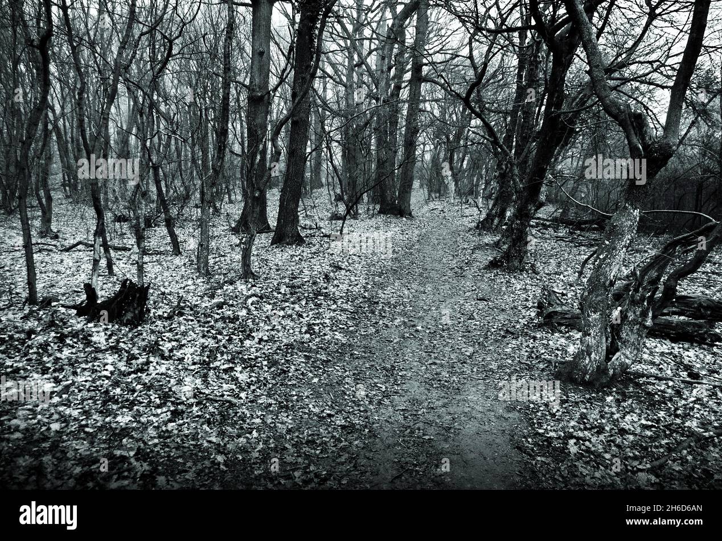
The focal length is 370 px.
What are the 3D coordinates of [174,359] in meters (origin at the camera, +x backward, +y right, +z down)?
(-4.76, -2.40, 1.14)

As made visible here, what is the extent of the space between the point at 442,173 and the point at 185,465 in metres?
36.3

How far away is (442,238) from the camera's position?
1530 cm

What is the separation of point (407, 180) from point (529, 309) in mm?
13203

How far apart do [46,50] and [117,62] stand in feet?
3.04

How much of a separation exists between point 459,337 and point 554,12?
686 centimetres

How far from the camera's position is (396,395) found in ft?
15.3

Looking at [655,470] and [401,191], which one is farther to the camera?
[401,191]

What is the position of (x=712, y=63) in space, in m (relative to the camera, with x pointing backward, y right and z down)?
(-9.83, 9.33, -5.49)

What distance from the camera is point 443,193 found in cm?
4137

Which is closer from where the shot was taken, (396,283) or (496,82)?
(396,283)

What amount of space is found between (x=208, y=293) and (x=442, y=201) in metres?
29.5

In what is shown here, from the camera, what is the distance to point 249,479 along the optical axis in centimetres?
321

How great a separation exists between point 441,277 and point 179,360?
683cm

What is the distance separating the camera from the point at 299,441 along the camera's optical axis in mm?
3742

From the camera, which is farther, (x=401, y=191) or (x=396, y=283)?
(x=401, y=191)

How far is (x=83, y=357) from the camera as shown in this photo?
4.43 metres

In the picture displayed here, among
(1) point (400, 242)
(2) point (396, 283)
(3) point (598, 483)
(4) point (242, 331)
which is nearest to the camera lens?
(3) point (598, 483)

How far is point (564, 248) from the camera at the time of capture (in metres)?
13.3

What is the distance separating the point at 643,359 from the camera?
531 cm

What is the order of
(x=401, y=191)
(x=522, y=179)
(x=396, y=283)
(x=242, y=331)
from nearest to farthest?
(x=242, y=331) → (x=396, y=283) → (x=522, y=179) → (x=401, y=191)

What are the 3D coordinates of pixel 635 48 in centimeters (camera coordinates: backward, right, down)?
(-730, 541, -438)

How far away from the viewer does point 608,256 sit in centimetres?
461
